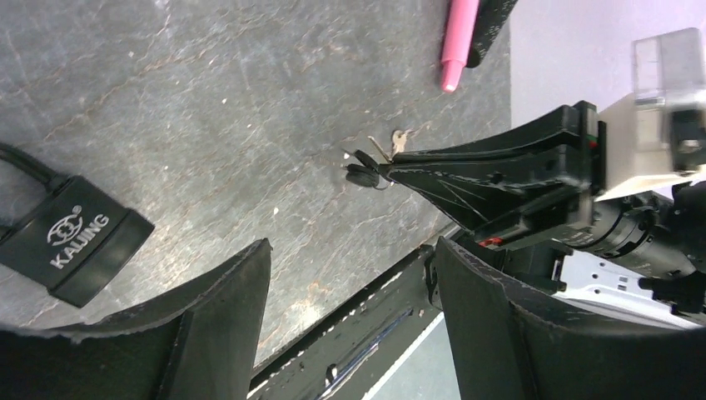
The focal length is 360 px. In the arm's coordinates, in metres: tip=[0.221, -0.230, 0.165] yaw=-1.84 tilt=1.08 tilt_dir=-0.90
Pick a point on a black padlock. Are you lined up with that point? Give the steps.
Black padlock: pixel (69, 245)
Going straight down, the gripper lands at: (191, 215)
Error right in the picture ≈ -0.074 m
Error up in the picture ≈ -0.007 m
Picture right, in the arm's axes = (cos(yaw), sin(yaw)) = (cos(-1.84), sin(-1.84)) = (-0.266, -0.964)
Picture up, in the arm's axes = (-sin(yaw), cos(yaw)) = (0.964, -0.266)
Move = error right × picture right + error up × picture up = -0.074 × (-0.266, -0.964) + (-0.007) × (0.964, -0.266) = (0.013, 0.073) m
New position = tip + move = (0.221, -0.230) + (0.013, 0.073) = (0.234, -0.157) m
Distance to move = √(0.013² + 0.073²) = 0.074 m
Lined up (within 0.02 m)? 0.074 ≥ 0.02, so no
